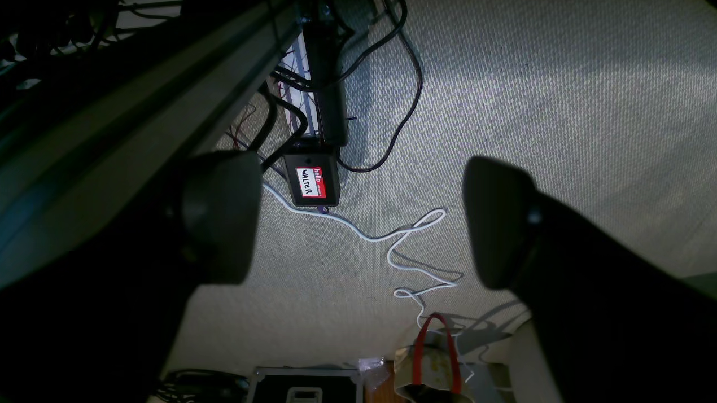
what's the real distance the point at [313, 250] to the point at [715, 60]
(Unit: millimeters) No need to be exact. Say it as you would aloud.

Nine hundred nine millimetres

In terms of depth, which comes first from the camera: the point at [583, 171] or the red-handled bag located at [432, 364]?

The point at [583, 171]

In three-dimensional space, how far apart are the red-handled bag located at [432, 364] and the point at [358, 68]? (Unit: millimeters) No need to be exact. Say it as you would aloud.

Nine hundred thirty-four millimetres

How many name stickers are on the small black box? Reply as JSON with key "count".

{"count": 1}

I need to know: is the point at [358, 68] over 900 millimetres from the camera?

Nope

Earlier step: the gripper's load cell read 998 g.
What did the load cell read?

998 g

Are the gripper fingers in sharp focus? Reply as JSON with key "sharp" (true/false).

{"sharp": false}

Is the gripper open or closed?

Open

